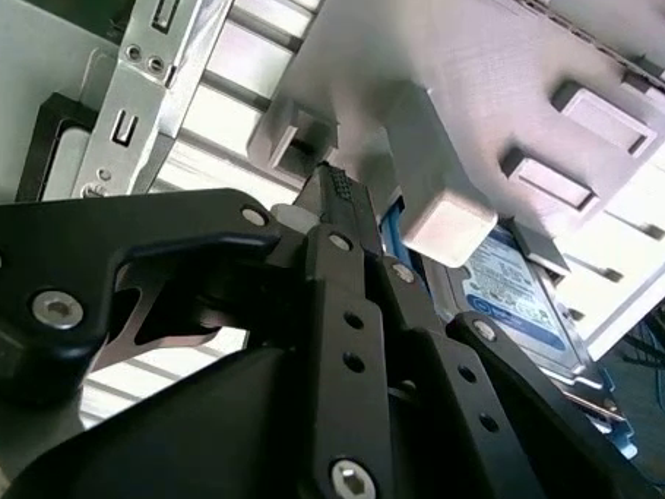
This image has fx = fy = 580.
Length of the straight line joining the spot at pixel 224,151 and the spot at pixel 66,65 in inches? Roughly is fine. Number only.
=> 7
What's the camera-distance offset of the spot at pixel 518,88 beyond the spot at pixel 66,65 in inches? Roughly is fine. Number only.
=> 6
How far is the spot at pixel 331,432 from the spot at pixel 402,59 in inches? Roughly is fine. Number only.
=> 11
Could you estimate how far the spot at pixel 331,432 is from the camera in inches? Roughly is fine. Number only.
=> 3
What depth would a depth sensor at the camera report for the spot at pixel 402,59 in inches? Roughly is fine. Number only.
=> 13
Under 9.9 inches from the camera, the spot at pixel 515,351?
=> yes
how far away is the spot at pixel 224,151 from the camera in this shot
Give it in inches. Roughly is fine. Number only.
=> 14
